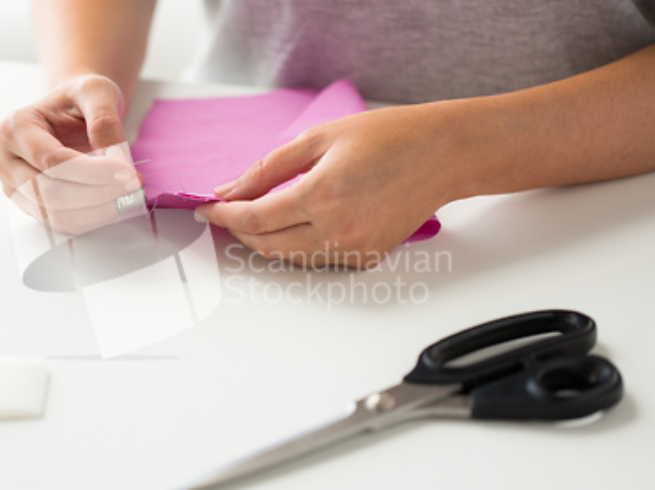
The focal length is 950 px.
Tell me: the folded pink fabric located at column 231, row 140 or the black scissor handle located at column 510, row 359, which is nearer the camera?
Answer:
black scissor handle
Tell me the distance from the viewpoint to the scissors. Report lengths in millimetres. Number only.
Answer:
432
